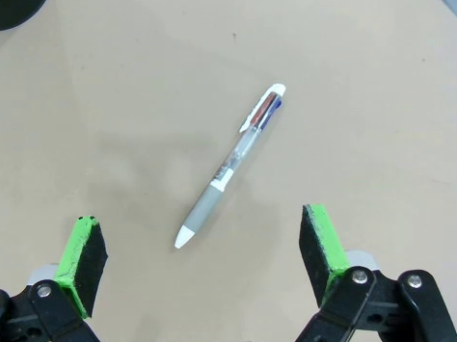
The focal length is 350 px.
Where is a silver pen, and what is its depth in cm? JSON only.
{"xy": [233, 165], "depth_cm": 24.5}
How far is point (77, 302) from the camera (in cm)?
9.9
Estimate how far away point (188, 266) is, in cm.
24.1
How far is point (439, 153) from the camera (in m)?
0.28
